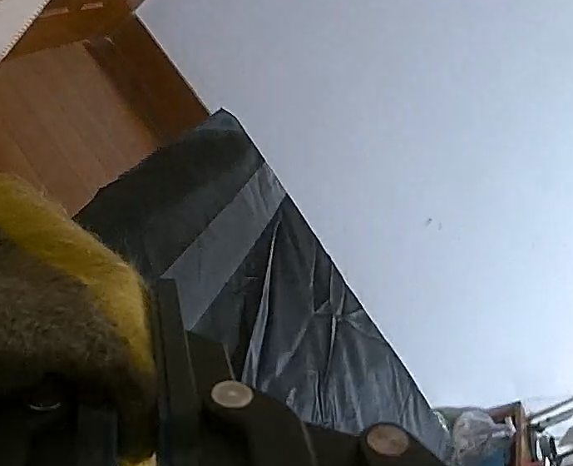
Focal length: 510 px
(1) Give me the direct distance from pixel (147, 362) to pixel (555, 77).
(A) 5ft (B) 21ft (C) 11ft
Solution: (A)
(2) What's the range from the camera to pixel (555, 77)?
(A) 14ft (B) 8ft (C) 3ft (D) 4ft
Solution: (D)
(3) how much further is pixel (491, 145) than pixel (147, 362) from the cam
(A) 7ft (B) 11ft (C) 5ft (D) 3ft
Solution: (C)
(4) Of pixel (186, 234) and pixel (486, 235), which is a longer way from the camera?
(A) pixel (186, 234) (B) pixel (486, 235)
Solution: (B)
